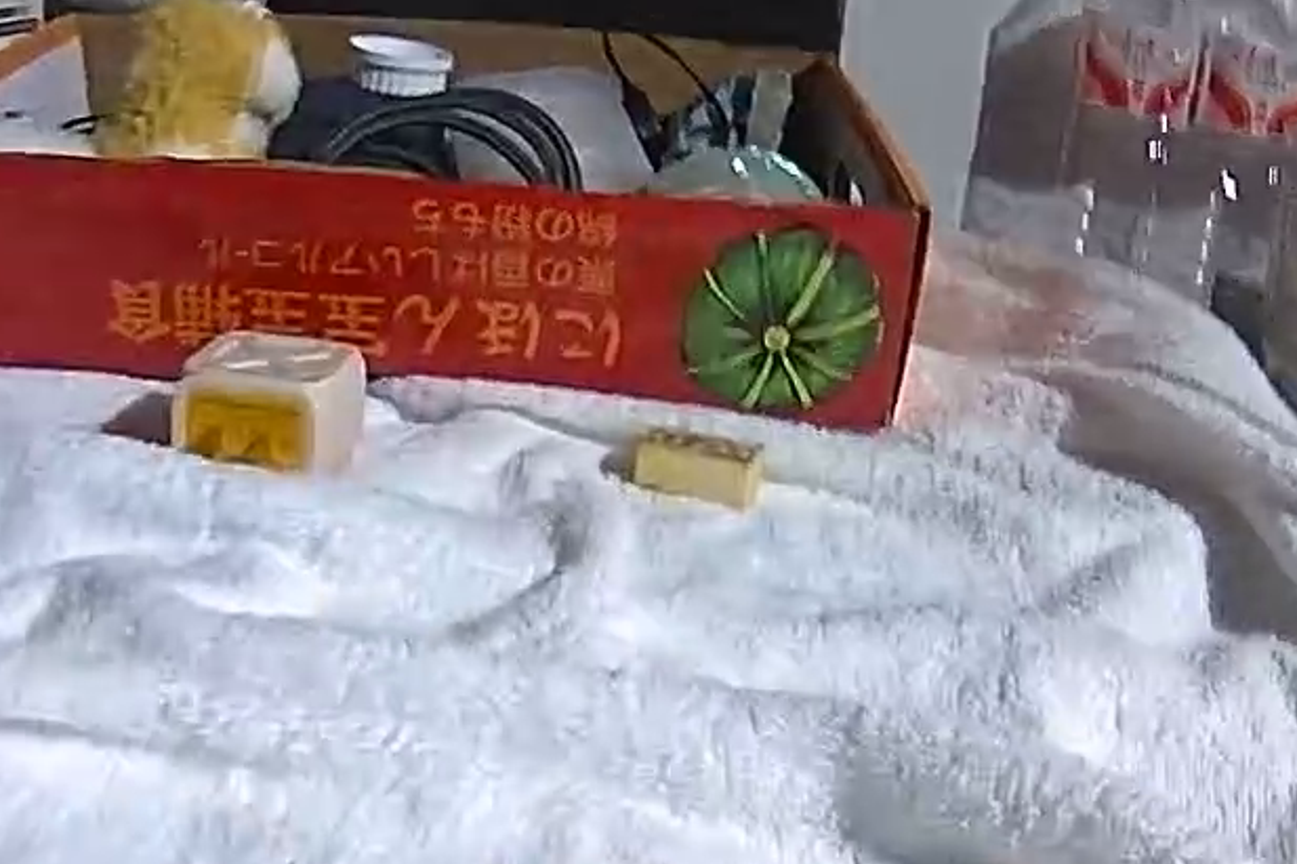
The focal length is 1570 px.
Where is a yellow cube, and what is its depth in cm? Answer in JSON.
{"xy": [263, 404], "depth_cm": 38.3}
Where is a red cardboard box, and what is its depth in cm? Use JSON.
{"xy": [389, 301], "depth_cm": 44.4}
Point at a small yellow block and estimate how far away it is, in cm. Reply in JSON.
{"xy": [696, 467], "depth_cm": 39.7}
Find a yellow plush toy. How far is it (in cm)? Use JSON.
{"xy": [200, 74], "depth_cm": 46.7}
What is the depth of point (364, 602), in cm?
31.9
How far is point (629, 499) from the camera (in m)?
0.380
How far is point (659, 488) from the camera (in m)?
0.401
